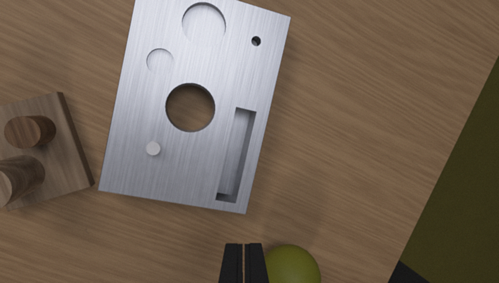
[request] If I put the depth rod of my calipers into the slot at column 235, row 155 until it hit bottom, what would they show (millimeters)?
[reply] 20
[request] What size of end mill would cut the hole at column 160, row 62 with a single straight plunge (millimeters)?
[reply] 16
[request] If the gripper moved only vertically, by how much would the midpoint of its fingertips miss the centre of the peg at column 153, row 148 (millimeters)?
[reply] 63
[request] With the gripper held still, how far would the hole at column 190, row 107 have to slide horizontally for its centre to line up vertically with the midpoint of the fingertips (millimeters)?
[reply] 72
